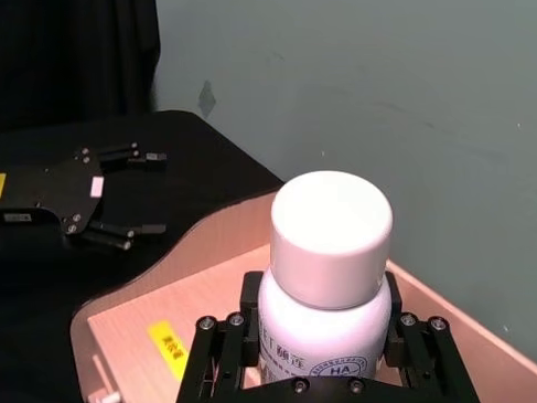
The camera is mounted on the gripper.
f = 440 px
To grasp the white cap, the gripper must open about 3.2 centimeters.
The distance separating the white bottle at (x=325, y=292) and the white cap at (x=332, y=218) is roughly 2.0 centimeters.
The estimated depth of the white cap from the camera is 11.9 centimeters.
